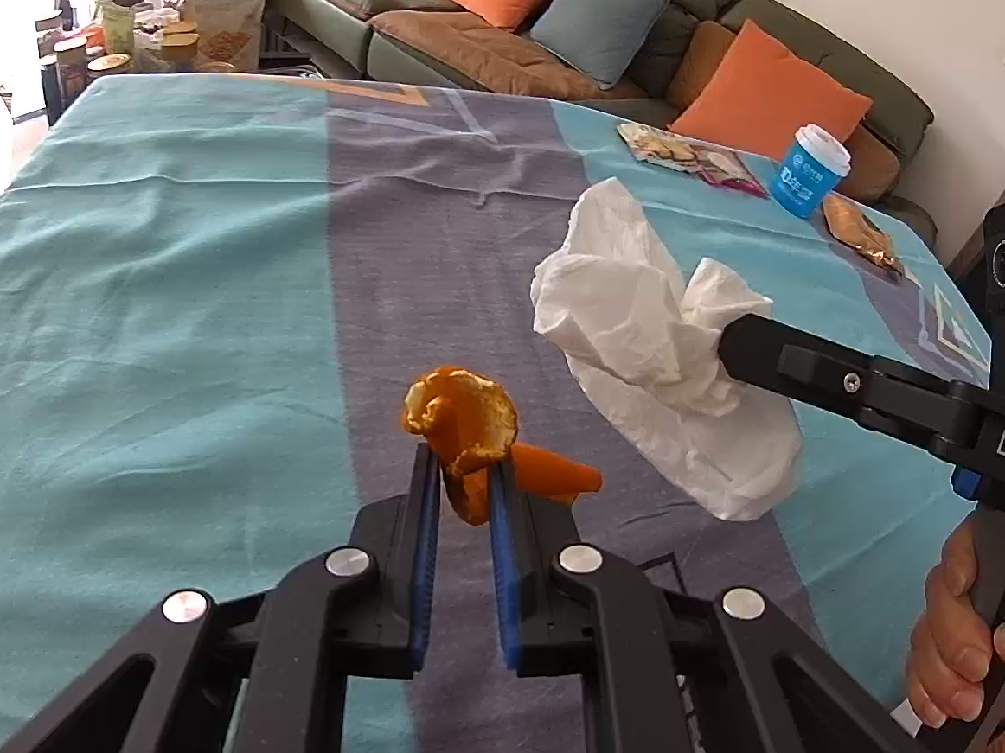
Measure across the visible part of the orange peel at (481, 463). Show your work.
Real size ≈ 2.3 cm
Edge pixels: (449, 500), (517, 423)
Size in pixels = √((517 − 449)² + (500 − 423)²) = 103 px
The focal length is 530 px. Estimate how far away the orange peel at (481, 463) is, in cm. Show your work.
Depth = focal length × real size / size in pixels = 530 × 2.3 / 103 = 11.8 cm
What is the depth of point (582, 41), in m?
1.44
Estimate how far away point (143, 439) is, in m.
0.15
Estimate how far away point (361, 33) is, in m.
1.61
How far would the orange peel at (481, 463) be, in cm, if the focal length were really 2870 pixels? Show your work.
Depth = focal length × real size / size in pixels = 2870 × 2.3 / 103 = 64.1 cm
